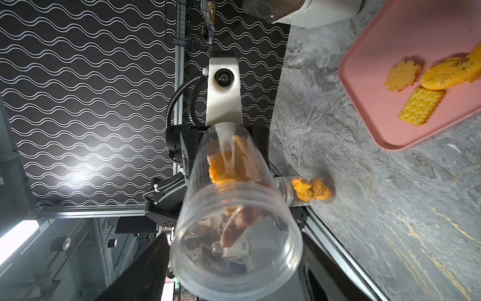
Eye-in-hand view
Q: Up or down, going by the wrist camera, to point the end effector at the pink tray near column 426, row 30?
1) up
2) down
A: 1) up
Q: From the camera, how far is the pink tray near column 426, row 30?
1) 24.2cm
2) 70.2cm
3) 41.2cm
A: 1) 24.2cm
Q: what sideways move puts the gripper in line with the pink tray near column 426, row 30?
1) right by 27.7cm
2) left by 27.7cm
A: 1) right by 27.7cm
